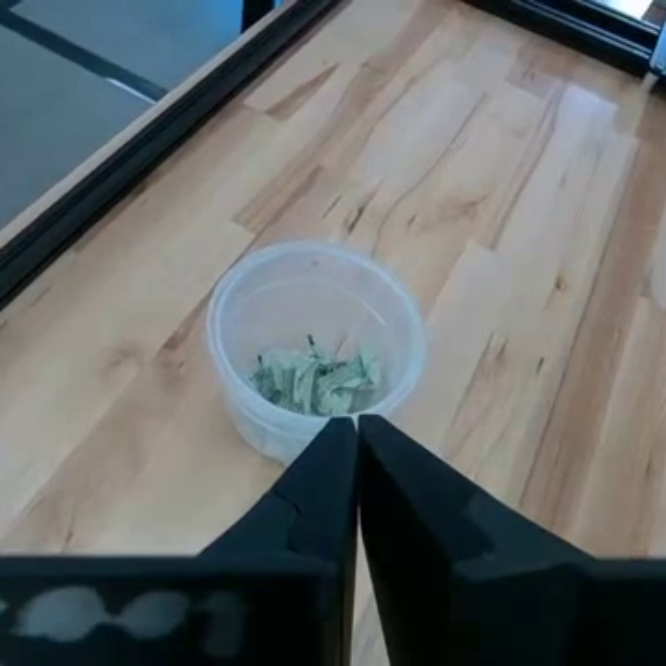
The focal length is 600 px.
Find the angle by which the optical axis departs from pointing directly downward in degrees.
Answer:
about 35 deg
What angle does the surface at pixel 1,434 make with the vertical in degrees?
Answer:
about 90 deg
